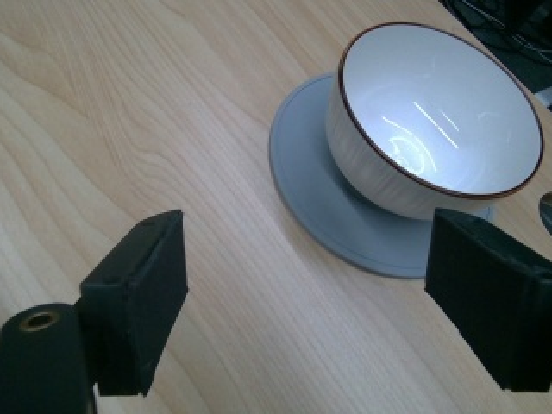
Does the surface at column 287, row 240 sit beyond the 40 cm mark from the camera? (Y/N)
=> N
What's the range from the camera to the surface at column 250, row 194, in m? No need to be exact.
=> approximately 0.22 m
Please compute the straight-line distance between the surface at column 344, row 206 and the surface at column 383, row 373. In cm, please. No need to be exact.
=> approximately 9 cm
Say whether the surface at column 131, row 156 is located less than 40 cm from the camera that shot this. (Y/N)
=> Y
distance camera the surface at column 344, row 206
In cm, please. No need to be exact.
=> approximately 23 cm
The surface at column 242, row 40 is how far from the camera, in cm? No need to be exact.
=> approximately 28 cm
